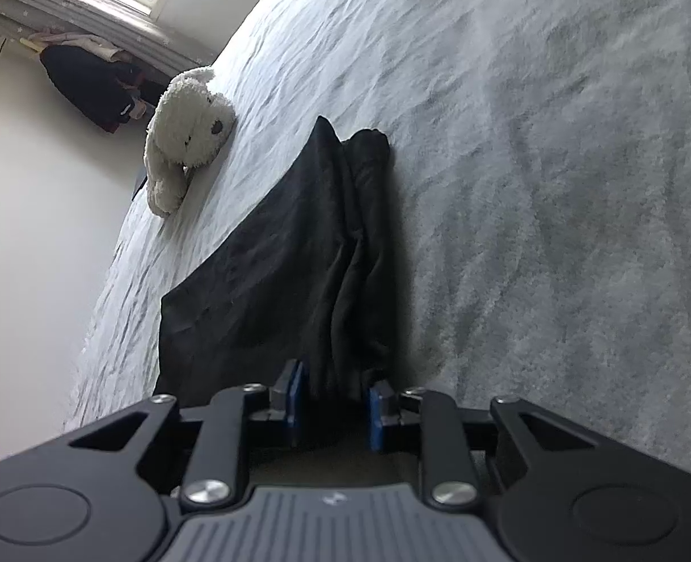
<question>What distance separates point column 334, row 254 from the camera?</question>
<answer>It's roughly 165 millimetres from the lens.</answer>
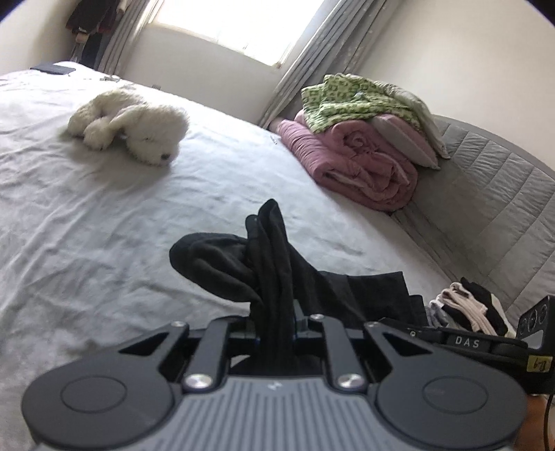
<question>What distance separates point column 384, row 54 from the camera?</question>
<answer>It's roughly 1793 millimetres from the lens.</answer>
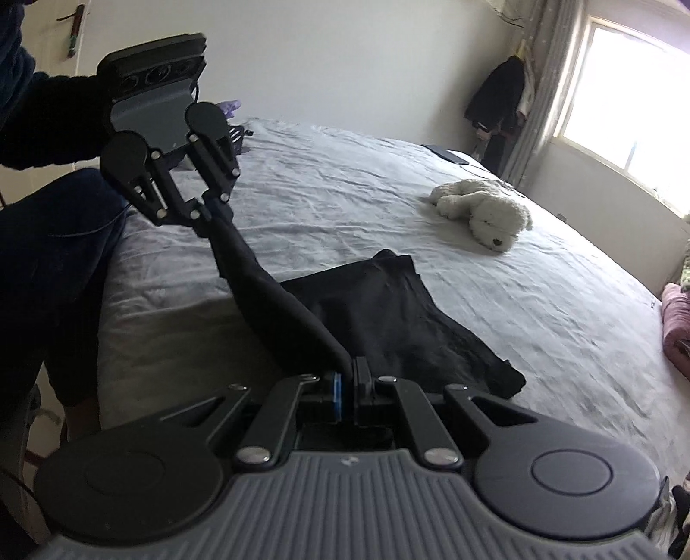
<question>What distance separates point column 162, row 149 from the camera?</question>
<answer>It's roughly 214 millimetres from the lens.</answer>
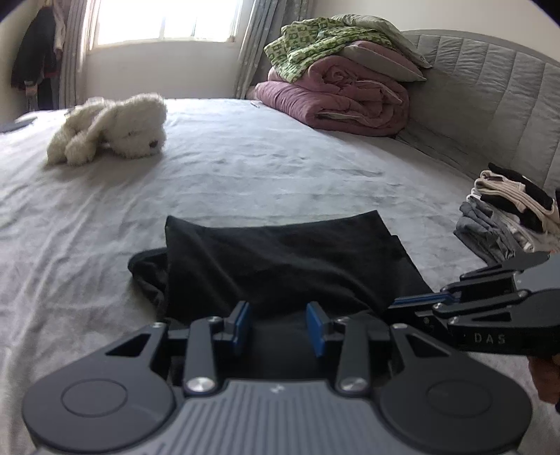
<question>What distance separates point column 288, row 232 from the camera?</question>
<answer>It's roughly 231 millimetres from the lens.</answer>
